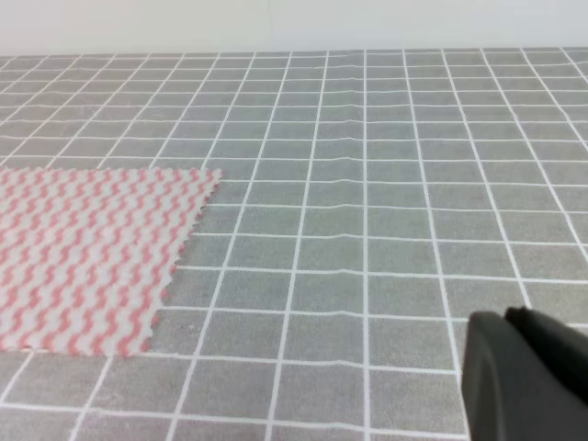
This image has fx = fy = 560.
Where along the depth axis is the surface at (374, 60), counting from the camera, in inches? roughly 26.5 in
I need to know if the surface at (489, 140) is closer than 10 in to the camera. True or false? false
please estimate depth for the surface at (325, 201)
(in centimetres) roughly 42.6 cm
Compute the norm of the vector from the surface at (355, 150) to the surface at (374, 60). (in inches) roughly 9.1 in
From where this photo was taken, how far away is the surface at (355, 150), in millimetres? roughly 492 mm
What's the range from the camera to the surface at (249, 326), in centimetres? roughly 32.2 cm
